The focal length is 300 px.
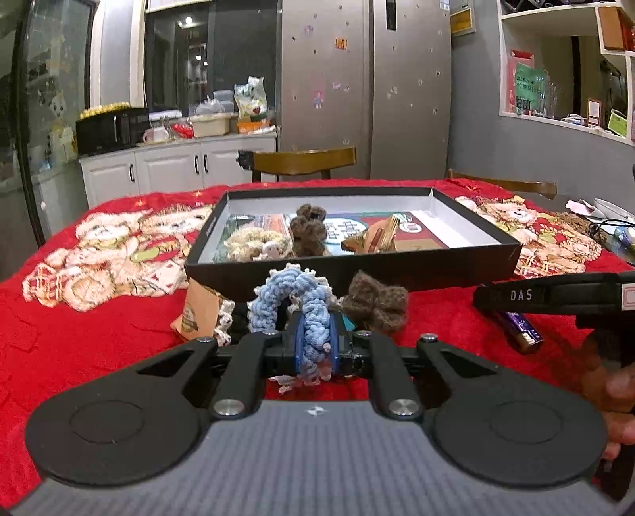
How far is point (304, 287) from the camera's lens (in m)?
0.162

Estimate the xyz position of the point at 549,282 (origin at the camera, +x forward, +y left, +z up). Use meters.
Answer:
(0.145, -0.146, -0.021)

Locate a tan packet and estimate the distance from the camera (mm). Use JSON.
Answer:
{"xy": [377, 238], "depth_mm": 274}

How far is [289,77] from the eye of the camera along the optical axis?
1236 mm

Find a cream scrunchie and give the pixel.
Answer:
(254, 240)

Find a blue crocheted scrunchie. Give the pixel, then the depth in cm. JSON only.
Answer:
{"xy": [294, 291], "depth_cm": 16.5}

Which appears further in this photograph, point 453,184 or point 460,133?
point 460,133

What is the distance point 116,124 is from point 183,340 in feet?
6.304

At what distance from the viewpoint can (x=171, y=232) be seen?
1.258ft

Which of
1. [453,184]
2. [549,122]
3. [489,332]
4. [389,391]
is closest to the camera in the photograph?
[389,391]

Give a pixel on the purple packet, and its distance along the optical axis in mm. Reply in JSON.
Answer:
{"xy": [520, 332], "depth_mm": 186}

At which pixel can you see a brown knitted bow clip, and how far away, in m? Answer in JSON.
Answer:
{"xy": [308, 230], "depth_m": 0.294}

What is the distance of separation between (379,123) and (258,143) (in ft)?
2.417

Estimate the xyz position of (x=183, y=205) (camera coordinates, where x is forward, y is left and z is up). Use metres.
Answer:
(0.487, 0.238, 0.078)

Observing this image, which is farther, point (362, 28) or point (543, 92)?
point (362, 28)

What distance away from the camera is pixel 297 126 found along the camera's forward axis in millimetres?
1348

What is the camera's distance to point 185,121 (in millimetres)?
1787

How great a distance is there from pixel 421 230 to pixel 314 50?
1243 millimetres

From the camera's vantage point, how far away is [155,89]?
1.805m

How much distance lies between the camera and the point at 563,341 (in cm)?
17.9

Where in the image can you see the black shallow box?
(357, 272)

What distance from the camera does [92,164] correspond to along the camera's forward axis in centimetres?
151.1

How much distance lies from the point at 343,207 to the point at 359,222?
0.052m
